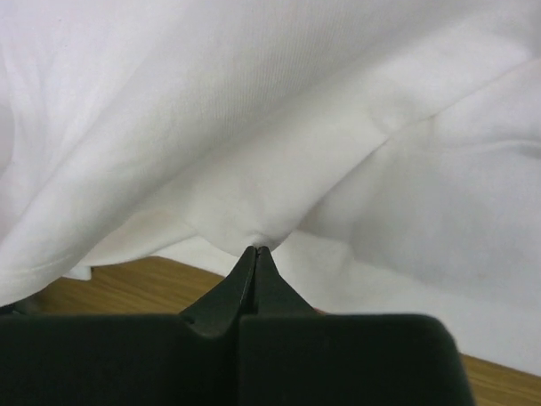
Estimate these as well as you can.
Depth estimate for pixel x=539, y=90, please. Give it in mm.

Around 101 millimetres.

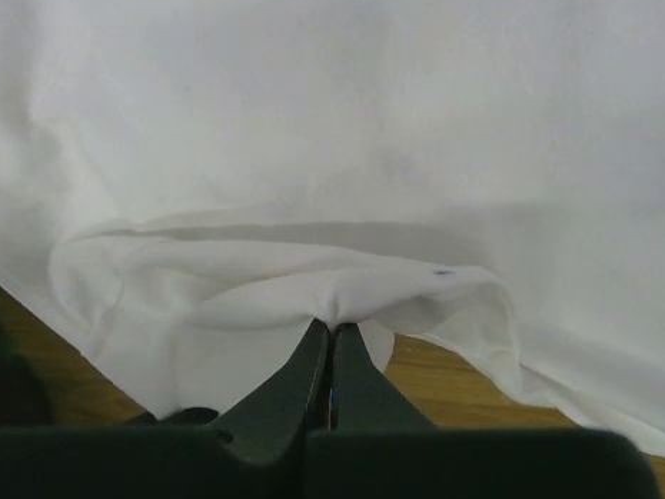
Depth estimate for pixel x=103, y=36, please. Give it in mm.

Around 234 millimetres.

